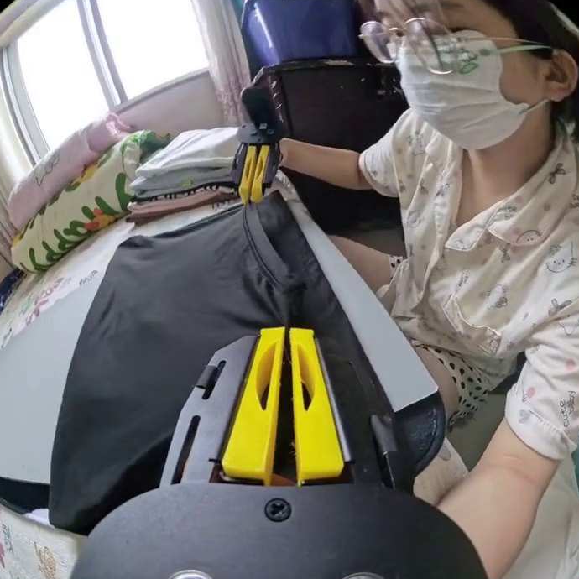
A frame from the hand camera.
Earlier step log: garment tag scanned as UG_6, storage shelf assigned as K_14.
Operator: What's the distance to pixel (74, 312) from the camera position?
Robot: roughly 90.4 centimeters
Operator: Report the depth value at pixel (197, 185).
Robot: roughly 134.5 centimeters
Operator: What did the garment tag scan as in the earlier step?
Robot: UG_6
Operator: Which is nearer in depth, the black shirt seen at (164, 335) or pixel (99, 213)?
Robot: the black shirt seen at (164, 335)
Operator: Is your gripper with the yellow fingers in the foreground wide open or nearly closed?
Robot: The foreground gripper is nearly closed, with only a narrow gap between its yellow fingers.
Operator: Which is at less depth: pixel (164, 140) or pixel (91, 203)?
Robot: pixel (91, 203)
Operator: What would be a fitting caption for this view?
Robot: Handling dark fabric with two handheld grippers
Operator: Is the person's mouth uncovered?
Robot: No, a white face mask covers it.
